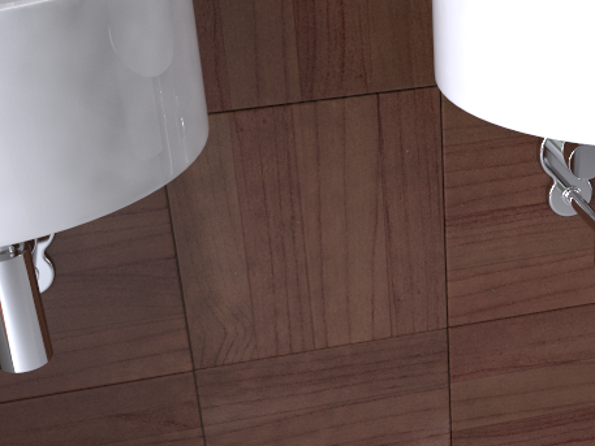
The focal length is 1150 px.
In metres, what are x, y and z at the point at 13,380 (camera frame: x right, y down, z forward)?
(-0.32, 0.18, 1.36)

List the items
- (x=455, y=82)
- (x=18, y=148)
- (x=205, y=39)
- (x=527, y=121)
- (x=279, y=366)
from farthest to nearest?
(x=279, y=366), (x=205, y=39), (x=455, y=82), (x=527, y=121), (x=18, y=148)

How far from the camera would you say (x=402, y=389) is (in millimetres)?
1457

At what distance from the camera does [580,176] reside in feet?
4.27

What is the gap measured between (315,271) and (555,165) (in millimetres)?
309

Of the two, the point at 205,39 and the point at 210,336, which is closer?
the point at 205,39

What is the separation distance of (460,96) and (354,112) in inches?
10.8

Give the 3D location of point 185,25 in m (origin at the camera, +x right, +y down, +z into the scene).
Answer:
(-0.09, -0.16, 0.94)

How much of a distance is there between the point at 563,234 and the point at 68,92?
751 millimetres

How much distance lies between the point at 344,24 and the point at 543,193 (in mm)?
326

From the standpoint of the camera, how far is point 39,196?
85cm

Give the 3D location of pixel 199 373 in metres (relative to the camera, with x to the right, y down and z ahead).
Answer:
(-0.12, 0.18, 1.40)

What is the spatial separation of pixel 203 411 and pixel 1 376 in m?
0.24

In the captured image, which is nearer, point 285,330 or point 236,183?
point 236,183

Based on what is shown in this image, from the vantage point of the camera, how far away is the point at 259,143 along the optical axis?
50.8 inches

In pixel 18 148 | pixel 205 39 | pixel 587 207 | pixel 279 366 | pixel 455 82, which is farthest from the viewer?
pixel 279 366

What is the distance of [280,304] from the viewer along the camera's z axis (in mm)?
1377

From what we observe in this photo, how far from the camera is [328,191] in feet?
4.35

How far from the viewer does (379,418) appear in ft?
4.82

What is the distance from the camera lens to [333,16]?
124 centimetres

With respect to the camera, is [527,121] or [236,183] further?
[236,183]

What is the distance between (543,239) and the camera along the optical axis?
140cm
